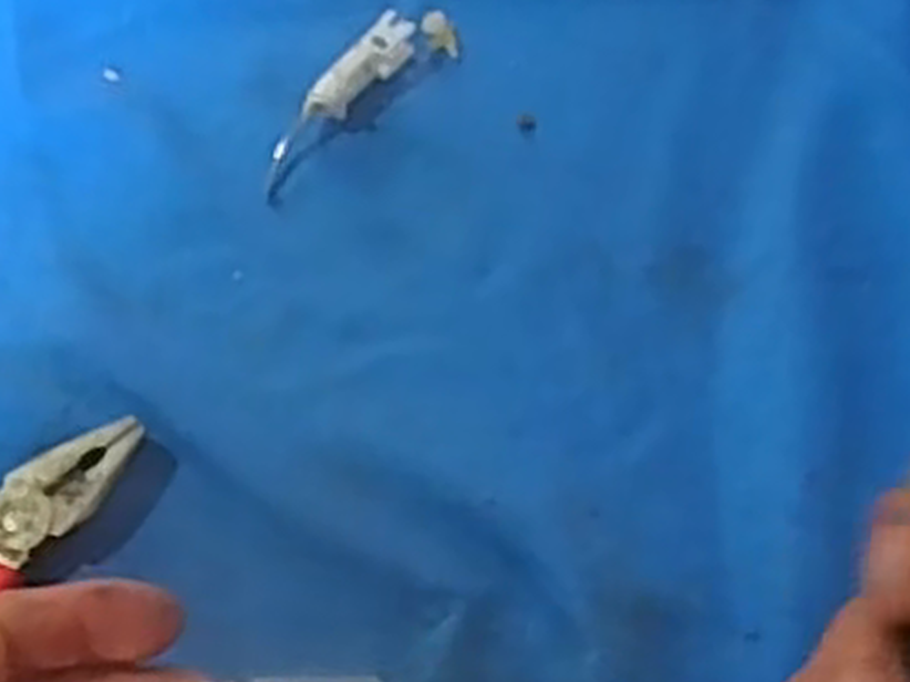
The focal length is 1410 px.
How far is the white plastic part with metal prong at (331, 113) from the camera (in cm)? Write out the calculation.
Endpoints: (268, 169), (418, 22)
True size ≈ 7.6 cm
Size in the image = sqrt((418 - 268)^2 + (169 - 22)^2) = 210 px
Distance from the camera = focal length * true size / size in the image = 1410 * 7.6 / 210 = 51.0 cm
